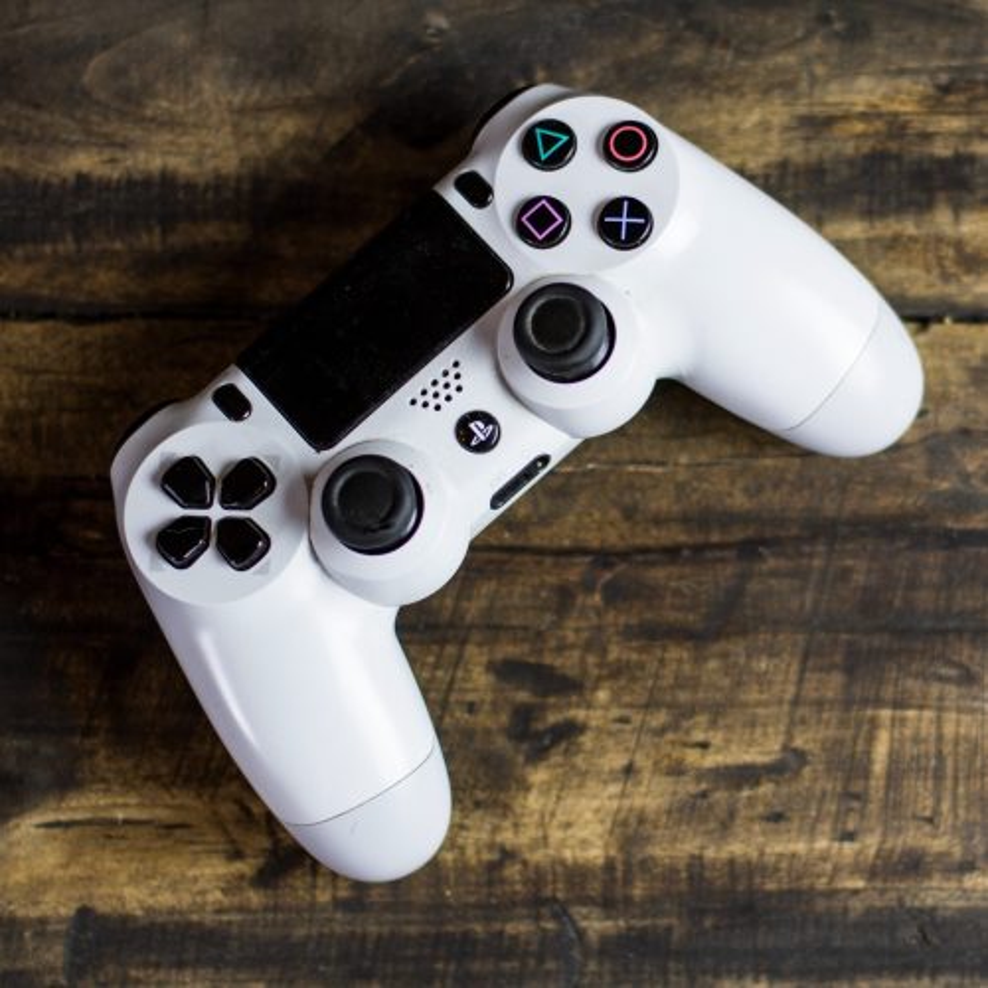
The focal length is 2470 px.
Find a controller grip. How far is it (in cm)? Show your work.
Pixel: (779, 319)
Endpoints: (668, 133), (890, 441)
Span in pixels = sqrt((890 - 668)^2 + (441 - 133)^2) = 380 px
Physical span: about 7.7 cm
Distance = focal length * physical span / span in pixels = 2470 * 7.7 / 380 = 50.0 cm
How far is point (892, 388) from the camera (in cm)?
51.3
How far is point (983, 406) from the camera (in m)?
0.54
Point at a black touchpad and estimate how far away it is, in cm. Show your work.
Pixel: (376, 321)
Endpoints: (277, 408), (477, 236)
Span in pixels = sqrt((477 - 277)^2 + (408 - 236)^2) = 264 px
Physical span: about 5.3 cm
Distance = focal length * physical span / span in pixels = 2470 * 5.3 / 264 = 49.6 cm
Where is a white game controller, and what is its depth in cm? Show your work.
Pixel: (469, 435)
Endpoints: (190, 678), (741, 180)
Span in pixels = sqrt((741 - 190)^2 + (678 - 180)^2) = 743 px
Physical span: about 14.9 cm
Distance = focal length * physical span / span in pixels = 2470 * 14.9 / 743 = 49.5 cm
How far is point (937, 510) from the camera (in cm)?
54.1
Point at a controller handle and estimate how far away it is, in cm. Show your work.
Pixel: (297, 682)
Endpoints: (139, 429), (419, 864)
Span in pixels = sqrt((419 - 139)^2 + (864 - 429)^2) = 517 px
Physical span: about 10.4 cm
Distance = focal length * physical span / span in pixels = 2470 * 10.4 / 517 = 49.7 cm
